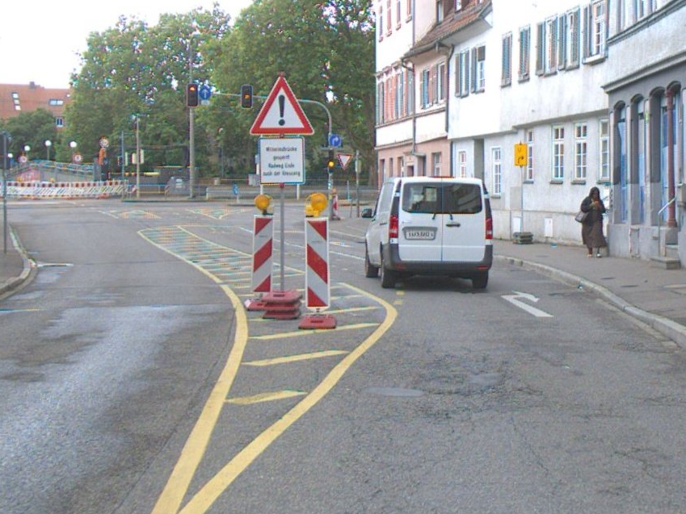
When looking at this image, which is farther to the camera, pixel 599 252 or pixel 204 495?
pixel 599 252

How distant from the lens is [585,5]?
35.5m

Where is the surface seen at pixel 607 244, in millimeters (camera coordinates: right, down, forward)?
(6301, -271, 30754)

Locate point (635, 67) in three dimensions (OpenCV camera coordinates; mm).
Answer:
(6432, -3979, 28159)

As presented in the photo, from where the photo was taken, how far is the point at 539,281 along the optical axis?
2532 centimetres

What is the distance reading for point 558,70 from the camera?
37.7 metres

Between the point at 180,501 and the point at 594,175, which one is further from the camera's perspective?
the point at 594,175

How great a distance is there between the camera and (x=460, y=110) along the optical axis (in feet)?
160

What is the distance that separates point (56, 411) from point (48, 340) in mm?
5285

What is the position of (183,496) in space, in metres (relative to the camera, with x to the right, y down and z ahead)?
(-0.83, 1.20, 7.05)

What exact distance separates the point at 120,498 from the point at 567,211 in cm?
3177

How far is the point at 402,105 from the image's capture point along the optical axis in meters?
60.1

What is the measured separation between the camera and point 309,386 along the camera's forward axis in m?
11.1

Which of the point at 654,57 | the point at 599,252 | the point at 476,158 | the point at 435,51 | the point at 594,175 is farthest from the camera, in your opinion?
the point at 435,51

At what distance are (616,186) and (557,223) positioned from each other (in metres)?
8.03

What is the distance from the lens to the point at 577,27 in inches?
1427

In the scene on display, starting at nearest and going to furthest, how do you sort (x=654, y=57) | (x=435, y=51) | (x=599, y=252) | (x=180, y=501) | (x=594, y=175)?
(x=180, y=501), (x=654, y=57), (x=599, y=252), (x=594, y=175), (x=435, y=51)

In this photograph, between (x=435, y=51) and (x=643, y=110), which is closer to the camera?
(x=643, y=110)

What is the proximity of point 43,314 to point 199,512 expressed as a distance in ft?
42.1

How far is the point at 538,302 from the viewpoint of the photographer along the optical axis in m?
20.1

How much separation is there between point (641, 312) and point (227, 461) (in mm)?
10717

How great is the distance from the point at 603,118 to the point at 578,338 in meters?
21.0

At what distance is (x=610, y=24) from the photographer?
30662 mm
